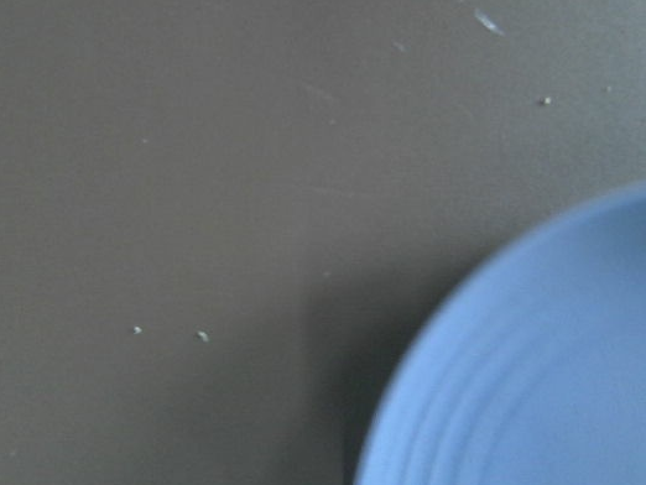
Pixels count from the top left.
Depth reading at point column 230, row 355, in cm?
16.2 cm.
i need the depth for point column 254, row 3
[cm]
16.0 cm.
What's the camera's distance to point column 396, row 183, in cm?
16.9 cm.
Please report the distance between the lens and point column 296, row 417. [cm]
16.6 cm.
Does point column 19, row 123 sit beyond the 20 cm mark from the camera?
No.
